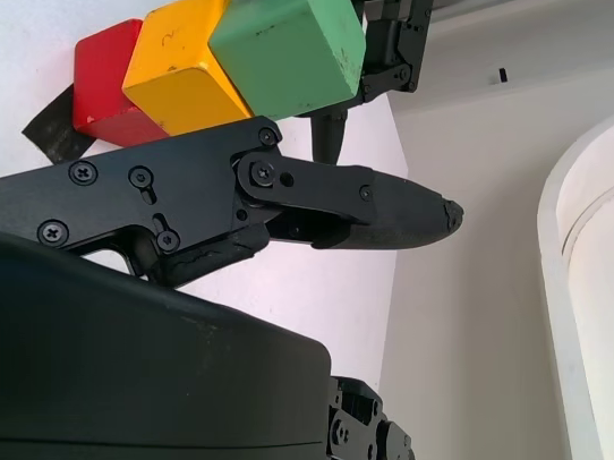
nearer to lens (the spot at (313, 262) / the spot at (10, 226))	spot at (10, 226)
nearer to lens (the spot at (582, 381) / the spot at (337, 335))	spot at (337, 335)
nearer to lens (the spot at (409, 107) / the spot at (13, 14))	spot at (13, 14)
